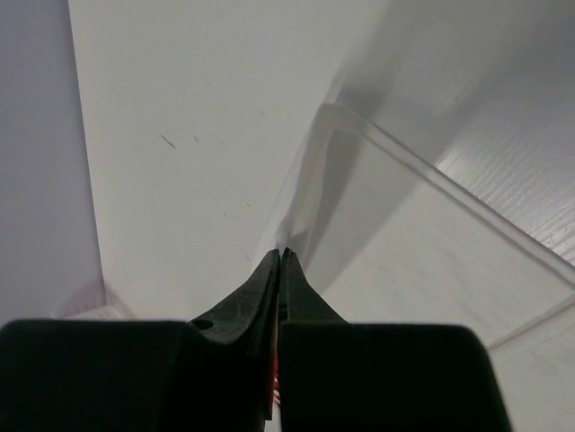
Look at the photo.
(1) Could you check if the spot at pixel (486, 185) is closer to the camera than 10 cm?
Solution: no
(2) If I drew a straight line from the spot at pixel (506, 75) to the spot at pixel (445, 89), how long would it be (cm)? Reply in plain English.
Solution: The spot at pixel (445, 89) lies at a distance from the spot at pixel (506, 75) of about 2.6 cm.
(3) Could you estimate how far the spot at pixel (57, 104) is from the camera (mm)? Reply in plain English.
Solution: From the lens, the spot at pixel (57, 104) is about 423 mm away.
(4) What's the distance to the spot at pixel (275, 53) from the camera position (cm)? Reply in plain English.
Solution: Measured from the camera, the spot at pixel (275, 53) is 21.9 cm away.
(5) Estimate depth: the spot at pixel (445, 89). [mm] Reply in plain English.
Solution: The camera sees the spot at pixel (445, 89) at a depth of 167 mm.
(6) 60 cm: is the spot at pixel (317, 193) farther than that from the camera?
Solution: no
